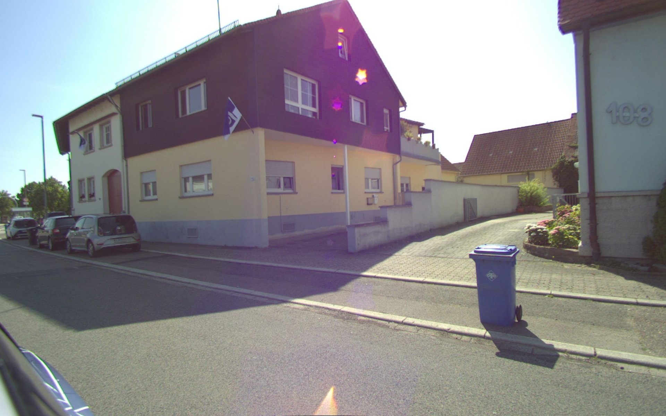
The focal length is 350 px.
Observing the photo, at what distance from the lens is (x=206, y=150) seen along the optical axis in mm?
13687

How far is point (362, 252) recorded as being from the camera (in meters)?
10.0

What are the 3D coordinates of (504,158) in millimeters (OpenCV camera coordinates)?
(21239, -5648, 41597)

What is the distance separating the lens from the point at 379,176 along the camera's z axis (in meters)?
19.6

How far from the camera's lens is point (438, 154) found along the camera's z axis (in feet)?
86.5

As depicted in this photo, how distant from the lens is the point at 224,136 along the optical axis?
36.7 feet

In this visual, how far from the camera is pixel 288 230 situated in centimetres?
1494

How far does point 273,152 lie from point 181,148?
13.0ft

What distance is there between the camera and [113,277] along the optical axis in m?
8.68

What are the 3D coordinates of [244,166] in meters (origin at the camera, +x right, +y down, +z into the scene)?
(-2.99, -1.40, 12.44)

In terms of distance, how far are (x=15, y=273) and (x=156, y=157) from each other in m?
7.29

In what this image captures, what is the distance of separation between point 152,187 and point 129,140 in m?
2.85

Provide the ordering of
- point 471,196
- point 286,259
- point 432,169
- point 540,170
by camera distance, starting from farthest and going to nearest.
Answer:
point 540,170 → point 432,169 → point 471,196 → point 286,259

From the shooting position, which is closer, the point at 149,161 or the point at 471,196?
the point at 149,161

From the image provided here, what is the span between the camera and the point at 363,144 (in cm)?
1714

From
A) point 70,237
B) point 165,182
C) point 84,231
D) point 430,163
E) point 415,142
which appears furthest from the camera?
point 430,163

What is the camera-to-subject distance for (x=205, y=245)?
45.3ft

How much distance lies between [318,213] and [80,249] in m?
9.32

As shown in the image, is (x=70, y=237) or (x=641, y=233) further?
(x=70, y=237)

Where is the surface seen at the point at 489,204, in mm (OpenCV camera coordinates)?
(10169, -123, 21766)

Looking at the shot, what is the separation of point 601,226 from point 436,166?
22.3m

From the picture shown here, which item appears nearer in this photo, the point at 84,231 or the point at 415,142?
the point at 84,231

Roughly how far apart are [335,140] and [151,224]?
931 centimetres
